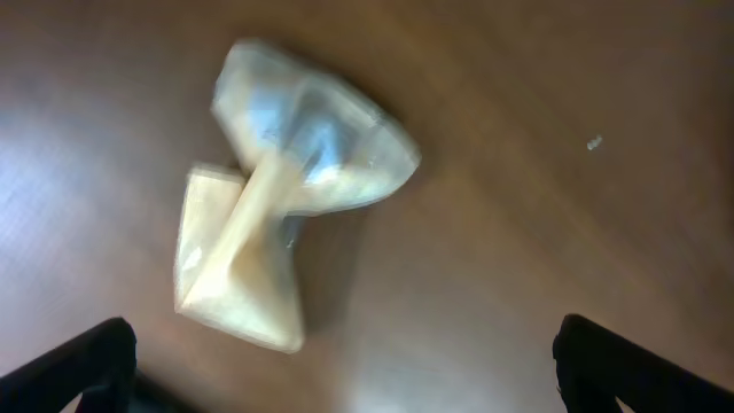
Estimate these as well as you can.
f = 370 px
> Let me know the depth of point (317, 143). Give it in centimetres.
About 21.7 cm from the camera.
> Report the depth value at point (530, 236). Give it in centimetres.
It's about 29.0 cm away.
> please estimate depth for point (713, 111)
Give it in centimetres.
29.1 cm.
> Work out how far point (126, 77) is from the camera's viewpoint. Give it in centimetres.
Around 24.4 cm.
